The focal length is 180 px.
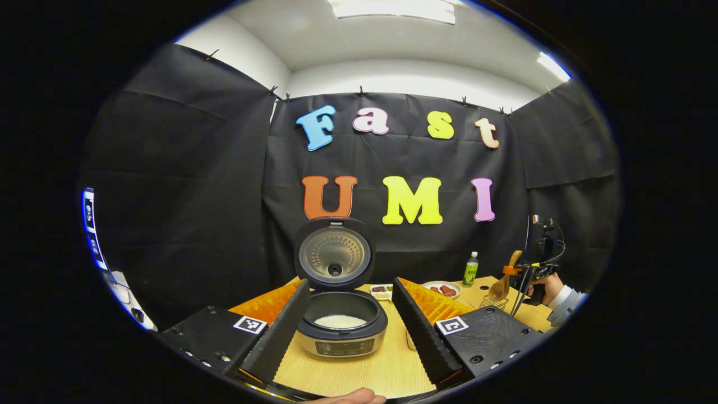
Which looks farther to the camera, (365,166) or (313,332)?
(365,166)

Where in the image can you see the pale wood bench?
(387,365)

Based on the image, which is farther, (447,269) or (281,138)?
(281,138)

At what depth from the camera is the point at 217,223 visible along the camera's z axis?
677 millimetres

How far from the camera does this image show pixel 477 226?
87.8cm

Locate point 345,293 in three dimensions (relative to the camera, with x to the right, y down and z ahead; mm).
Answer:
(-36, 275, 433)

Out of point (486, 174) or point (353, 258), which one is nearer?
point (353, 258)

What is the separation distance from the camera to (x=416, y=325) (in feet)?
0.27

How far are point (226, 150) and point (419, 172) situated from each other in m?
1.08

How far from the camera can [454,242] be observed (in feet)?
2.93

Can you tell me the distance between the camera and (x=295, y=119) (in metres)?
1.02

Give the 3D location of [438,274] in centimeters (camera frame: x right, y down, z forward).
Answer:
(46.1, 46.2, 89.3)

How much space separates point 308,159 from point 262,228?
0.54m

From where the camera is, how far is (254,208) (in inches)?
35.09

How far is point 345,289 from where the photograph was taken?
0.45m

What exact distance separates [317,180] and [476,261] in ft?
3.17

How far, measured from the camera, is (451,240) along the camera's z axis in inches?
35.27

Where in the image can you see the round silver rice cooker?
(341,324)

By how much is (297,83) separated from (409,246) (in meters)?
1.77

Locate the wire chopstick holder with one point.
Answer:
(498, 303)
